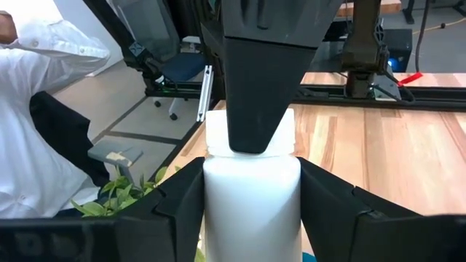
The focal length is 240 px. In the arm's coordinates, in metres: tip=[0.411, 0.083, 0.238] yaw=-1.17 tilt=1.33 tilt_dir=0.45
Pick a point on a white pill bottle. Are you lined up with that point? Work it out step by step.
White pill bottle: at (253, 192)
Going straight down, the gripper lands at: (254, 169)
Error right in the picture ≈ -0.001 m
Error up in the picture ≈ -0.025 m
Picture right, in the arm's axes = (cos(yaw), sin(yaw)) = (cos(-1.17), sin(-1.17)) = (0.390, -0.921)
Picture up, in the arm's axes = (-sin(yaw), cos(yaw)) = (0.921, 0.390)
Move = error right × picture right + error up × picture up = -0.001 × (0.390, -0.921) + (-0.025) × (0.921, 0.390) = (-0.023, -0.009) m
Target = tip + move = (0.411, 0.083) + (-0.023, -0.009) = (0.388, 0.074) m
Distance to move = √((-0.023)² + (-0.009)²) = 0.025 m
Lined up (within 0.02 m)? 0.025 ≥ 0.02, so no
